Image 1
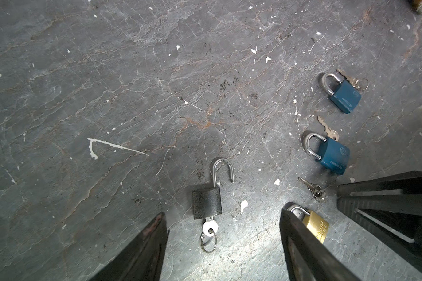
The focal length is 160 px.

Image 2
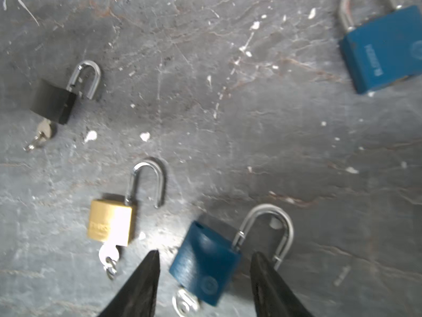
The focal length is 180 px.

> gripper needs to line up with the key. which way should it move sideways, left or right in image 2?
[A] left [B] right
[A] left
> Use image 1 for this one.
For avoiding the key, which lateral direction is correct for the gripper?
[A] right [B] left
[B] left
